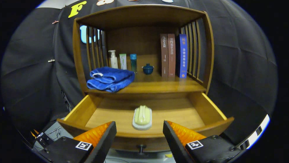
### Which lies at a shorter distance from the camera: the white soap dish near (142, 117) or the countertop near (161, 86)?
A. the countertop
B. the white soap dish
B.

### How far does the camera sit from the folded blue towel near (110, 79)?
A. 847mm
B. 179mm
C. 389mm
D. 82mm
C.

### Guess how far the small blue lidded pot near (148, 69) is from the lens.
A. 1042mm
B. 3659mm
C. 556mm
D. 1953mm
C.

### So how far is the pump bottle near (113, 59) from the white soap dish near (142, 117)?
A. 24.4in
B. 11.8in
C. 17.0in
C.

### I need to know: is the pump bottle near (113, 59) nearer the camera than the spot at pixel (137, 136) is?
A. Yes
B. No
B.

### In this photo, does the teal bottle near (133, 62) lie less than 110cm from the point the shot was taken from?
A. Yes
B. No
A.

